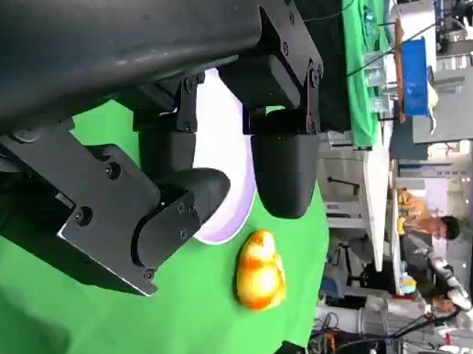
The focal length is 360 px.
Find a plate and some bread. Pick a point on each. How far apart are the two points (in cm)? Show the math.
Plate: at (225, 163), depth ≈ 44.5 cm
Bread: at (261, 269), depth ≈ 45.6 cm
Difference across the image ≈ 14.3 cm
Depth difference = 45.6 - 44.5 = 1.1 cm
Straight-line distance = √(difference across the image² + depth difference²) = √(14.3² + 1.1²) = 14.3 cm
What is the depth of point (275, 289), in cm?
46.5
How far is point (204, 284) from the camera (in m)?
0.396
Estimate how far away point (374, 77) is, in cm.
106.5
